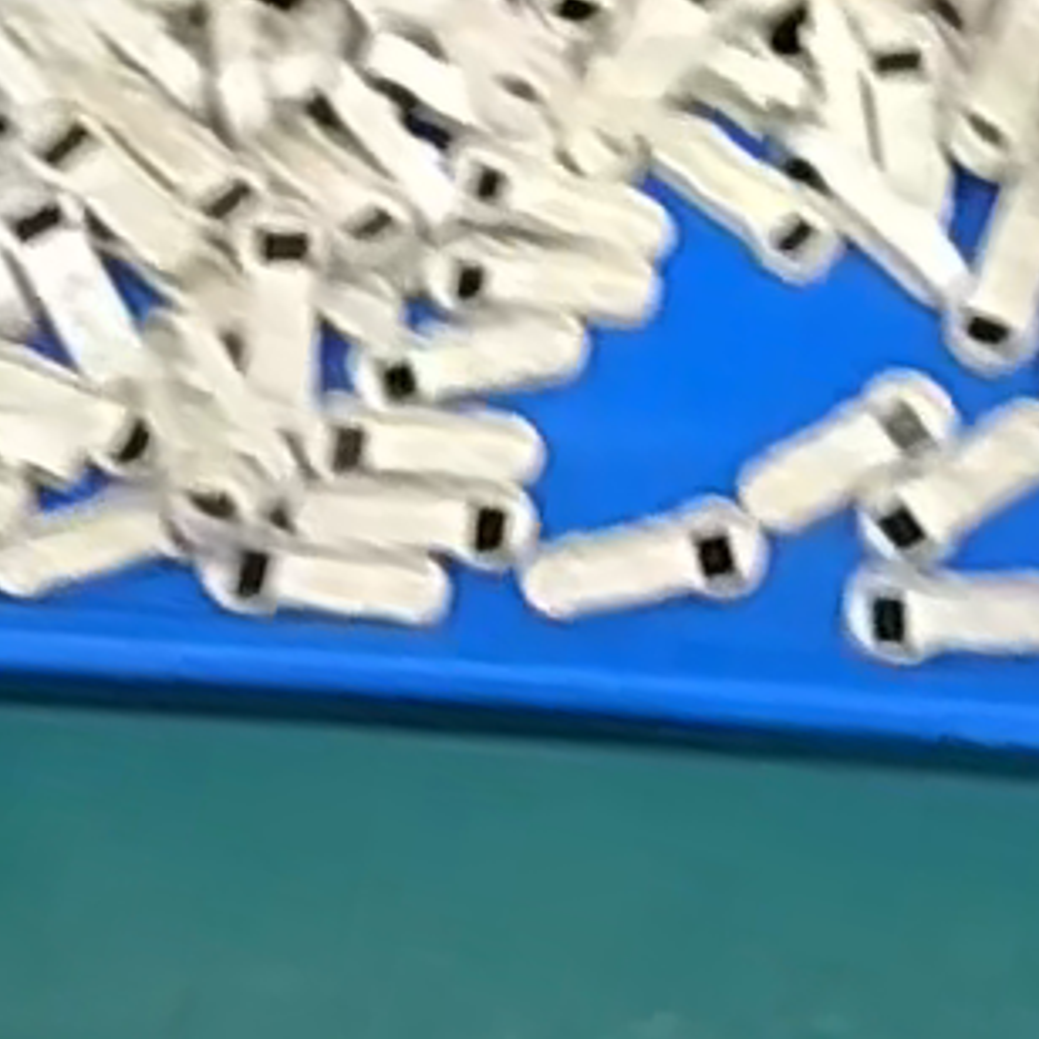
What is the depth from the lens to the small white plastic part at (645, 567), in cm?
43.4
